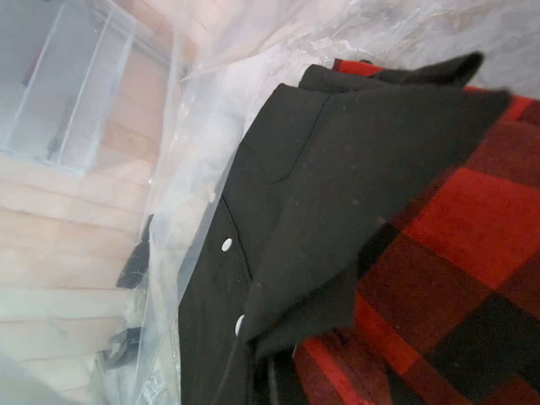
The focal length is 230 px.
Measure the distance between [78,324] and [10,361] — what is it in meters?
0.111

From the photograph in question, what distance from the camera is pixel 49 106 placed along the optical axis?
0.419 metres

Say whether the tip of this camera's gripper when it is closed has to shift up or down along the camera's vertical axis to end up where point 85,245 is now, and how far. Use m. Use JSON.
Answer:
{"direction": "down", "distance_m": 0.043}

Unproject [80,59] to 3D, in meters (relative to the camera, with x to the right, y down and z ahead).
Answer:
(-0.389, -0.273, 0.444)

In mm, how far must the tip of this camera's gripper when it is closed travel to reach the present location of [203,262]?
170

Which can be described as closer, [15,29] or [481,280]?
[481,280]

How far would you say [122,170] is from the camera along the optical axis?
21.50 inches

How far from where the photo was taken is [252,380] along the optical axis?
6.2 centimetres

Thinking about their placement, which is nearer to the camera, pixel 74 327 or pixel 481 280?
pixel 481 280

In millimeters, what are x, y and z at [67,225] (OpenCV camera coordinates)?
(-449, 48, 482)

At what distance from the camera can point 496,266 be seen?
0.091m

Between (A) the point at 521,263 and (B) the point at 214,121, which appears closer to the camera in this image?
(A) the point at 521,263

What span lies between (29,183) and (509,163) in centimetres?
67.7

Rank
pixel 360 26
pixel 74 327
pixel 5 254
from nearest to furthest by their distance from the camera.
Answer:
pixel 360 26 → pixel 5 254 → pixel 74 327

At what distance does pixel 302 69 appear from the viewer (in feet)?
0.820

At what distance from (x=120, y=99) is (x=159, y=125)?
3.91 inches

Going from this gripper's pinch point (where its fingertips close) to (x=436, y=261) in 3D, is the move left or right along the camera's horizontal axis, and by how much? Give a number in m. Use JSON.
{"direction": "right", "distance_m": 0.077}

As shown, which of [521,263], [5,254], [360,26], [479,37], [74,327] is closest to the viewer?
[521,263]

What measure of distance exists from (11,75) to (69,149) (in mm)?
139

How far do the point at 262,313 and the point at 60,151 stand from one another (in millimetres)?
561

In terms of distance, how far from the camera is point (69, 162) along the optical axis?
1.455 ft

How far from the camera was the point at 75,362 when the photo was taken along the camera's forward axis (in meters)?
0.506

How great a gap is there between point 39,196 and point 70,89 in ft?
0.712

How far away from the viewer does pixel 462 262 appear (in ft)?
0.321

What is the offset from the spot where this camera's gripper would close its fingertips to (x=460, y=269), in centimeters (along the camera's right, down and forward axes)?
(8.3, -2.4, 0.2)

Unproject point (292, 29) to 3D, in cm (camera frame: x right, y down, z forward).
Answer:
(2.8, -20.6, 28.9)

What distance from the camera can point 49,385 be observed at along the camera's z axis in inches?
18.74
